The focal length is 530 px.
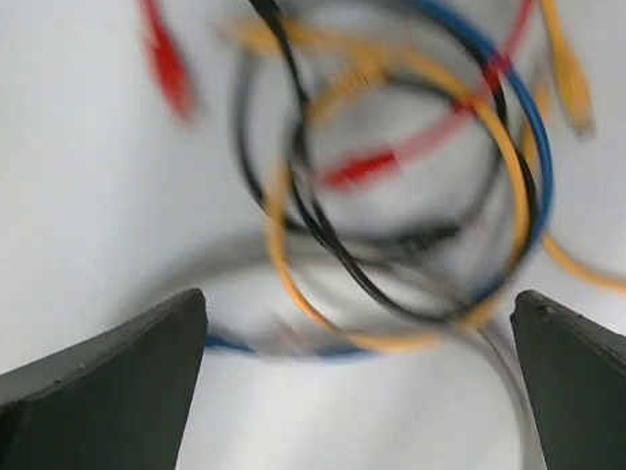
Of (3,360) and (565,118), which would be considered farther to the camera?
(3,360)

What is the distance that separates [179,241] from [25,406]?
0.705ft

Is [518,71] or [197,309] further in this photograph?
[518,71]

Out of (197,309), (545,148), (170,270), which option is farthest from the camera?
(170,270)

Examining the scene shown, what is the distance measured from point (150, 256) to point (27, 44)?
0.383 feet

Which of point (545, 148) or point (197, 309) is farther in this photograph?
point (545, 148)

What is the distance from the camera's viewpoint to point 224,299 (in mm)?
295

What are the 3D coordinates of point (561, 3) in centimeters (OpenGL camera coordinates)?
(11.7, 10.9, -24.0)

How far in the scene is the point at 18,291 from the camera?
0.303 meters

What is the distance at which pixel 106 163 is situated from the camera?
10.98 inches

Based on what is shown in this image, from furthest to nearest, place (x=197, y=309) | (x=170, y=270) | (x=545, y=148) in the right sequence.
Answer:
(x=170, y=270) → (x=545, y=148) → (x=197, y=309)

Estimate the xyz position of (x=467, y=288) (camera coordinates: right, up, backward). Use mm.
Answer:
(85, -29, -283)

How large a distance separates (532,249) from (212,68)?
0.602 ft

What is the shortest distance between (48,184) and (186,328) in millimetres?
188

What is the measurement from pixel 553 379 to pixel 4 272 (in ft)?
0.947

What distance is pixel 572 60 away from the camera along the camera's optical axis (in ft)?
0.801

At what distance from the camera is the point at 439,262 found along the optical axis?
280mm

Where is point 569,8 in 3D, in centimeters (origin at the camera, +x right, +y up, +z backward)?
(12.1, 10.7, -24.0)

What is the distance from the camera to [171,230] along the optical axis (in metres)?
0.286

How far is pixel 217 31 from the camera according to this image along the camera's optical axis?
255 mm

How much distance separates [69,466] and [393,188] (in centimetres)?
21.1

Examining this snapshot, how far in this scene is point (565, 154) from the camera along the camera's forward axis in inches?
10.23

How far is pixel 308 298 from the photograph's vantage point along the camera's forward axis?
29.1cm
